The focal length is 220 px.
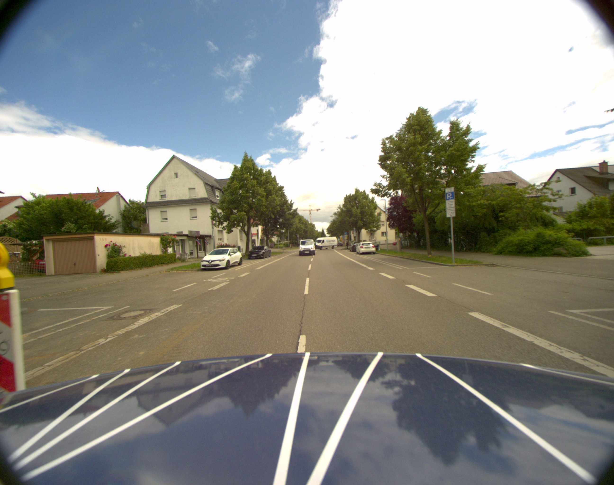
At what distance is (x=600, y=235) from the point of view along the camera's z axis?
1499 cm

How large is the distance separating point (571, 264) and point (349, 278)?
9649mm

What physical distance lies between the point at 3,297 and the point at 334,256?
68.1 ft

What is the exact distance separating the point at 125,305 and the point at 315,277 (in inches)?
276

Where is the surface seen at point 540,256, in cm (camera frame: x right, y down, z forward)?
(1240, 63, 1150)

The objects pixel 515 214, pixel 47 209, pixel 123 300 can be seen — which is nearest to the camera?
pixel 123 300

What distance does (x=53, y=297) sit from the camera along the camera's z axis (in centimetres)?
816

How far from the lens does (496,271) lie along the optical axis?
9723 millimetres

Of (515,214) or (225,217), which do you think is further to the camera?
(225,217)

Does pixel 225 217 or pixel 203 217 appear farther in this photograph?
pixel 203 217

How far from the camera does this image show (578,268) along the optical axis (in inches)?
341

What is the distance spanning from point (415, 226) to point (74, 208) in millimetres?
34794

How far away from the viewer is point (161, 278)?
1222cm

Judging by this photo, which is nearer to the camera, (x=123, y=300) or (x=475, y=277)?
(x=123, y=300)

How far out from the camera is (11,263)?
572 inches

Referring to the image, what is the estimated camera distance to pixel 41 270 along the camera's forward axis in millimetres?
13799

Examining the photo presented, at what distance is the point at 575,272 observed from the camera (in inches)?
323

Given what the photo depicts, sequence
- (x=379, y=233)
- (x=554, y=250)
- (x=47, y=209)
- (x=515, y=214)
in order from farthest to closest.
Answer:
(x=379, y=233) > (x=47, y=209) > (x=515, y=214) > (x=554, y=250)

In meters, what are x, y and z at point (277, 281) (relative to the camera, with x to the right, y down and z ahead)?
(-1.35, 1.64, 9.69)

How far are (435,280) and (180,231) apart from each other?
3101 centimetres

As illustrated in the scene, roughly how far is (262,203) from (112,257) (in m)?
14.2

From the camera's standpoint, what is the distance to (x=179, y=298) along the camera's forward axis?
724 cm

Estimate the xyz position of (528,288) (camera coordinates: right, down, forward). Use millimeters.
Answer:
(6717, 1319, 6588)
